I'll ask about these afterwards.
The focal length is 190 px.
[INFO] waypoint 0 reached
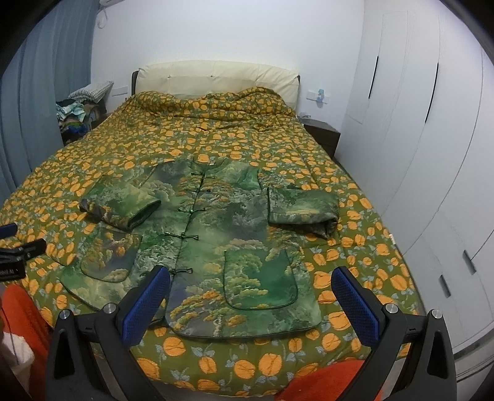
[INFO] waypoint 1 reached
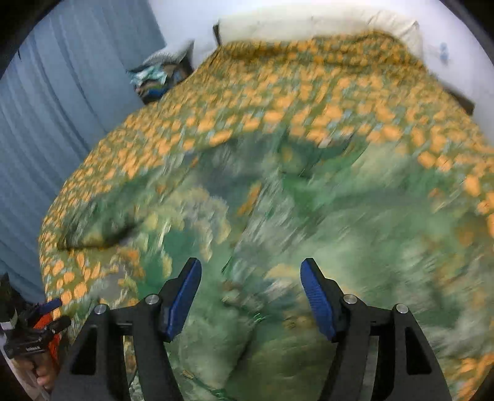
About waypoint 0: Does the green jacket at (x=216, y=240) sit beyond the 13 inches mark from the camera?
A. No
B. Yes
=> B. Yes
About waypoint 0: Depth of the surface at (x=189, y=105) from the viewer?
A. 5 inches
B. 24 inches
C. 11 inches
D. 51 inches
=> D. 51 inches
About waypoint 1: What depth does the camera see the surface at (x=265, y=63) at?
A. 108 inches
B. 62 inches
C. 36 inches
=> C. 36 inches
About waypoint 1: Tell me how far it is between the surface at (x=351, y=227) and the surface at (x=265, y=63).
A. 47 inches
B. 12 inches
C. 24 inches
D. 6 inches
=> A. 47 inches
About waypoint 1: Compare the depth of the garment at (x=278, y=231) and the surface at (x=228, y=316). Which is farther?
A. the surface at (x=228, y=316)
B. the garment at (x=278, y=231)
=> B. the garment at (x=278, y=231)
